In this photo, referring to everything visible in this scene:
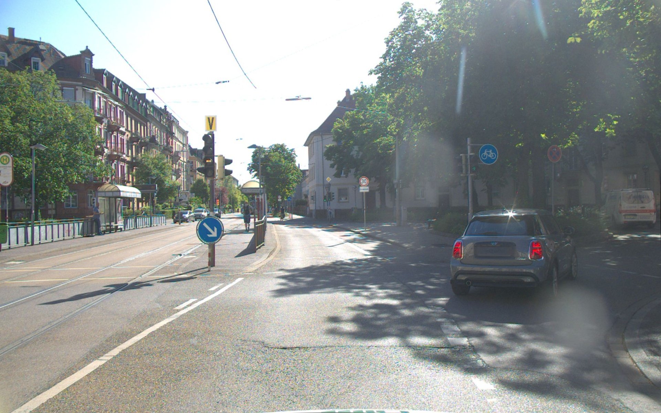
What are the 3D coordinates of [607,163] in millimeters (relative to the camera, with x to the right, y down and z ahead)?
(23897, -3344, 48971)

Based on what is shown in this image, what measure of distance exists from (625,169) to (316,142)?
1408 inches

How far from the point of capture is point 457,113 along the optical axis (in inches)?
1008

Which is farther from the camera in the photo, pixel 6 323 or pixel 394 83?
pixel 394 83

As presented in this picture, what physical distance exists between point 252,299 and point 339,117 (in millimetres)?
56869

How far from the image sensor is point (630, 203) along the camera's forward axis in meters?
28.7

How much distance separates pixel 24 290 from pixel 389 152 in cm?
3523

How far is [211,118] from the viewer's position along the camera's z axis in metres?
14.5

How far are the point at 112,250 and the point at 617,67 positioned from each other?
19.3m

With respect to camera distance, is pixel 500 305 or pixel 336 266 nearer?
pixel 500 305

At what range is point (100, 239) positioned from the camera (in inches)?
1065

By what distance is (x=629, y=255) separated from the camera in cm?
1550

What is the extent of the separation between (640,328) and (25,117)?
44.4 meters

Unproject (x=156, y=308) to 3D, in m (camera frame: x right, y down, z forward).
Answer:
(-2.76, 1.54, 8.52)

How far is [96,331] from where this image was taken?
6867 millimetres

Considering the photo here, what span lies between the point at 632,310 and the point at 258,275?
767 cm

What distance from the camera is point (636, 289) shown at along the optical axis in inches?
387

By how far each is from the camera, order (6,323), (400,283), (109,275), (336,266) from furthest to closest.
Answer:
(336,266), (109,275), (400,283), (6,323)

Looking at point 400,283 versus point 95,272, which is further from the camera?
point 95,272

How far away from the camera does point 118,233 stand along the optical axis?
32.6 m

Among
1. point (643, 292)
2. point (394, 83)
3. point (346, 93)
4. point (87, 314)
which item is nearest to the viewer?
point (87, 314)

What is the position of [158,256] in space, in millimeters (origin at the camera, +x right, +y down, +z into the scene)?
(-5653, 1627, 17683)

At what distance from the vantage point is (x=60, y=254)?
1966 centimetres
